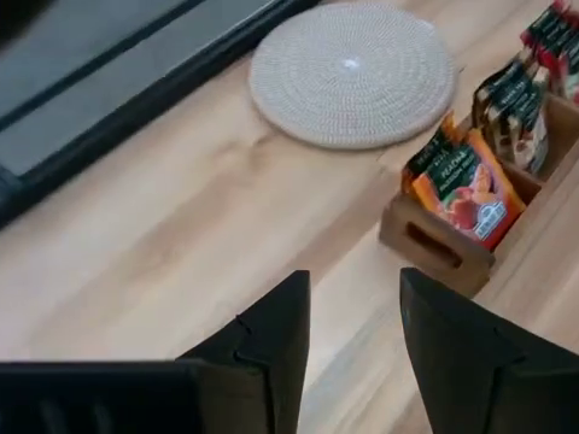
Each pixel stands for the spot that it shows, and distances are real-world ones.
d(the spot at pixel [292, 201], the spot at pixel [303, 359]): 232 mm
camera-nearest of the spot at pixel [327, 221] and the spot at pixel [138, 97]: The spot at pixel [327, 221]
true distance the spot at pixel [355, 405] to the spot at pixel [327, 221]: 133 mm
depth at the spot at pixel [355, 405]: 242 mm
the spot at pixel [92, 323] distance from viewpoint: 292 mm
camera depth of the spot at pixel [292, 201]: 319 mm
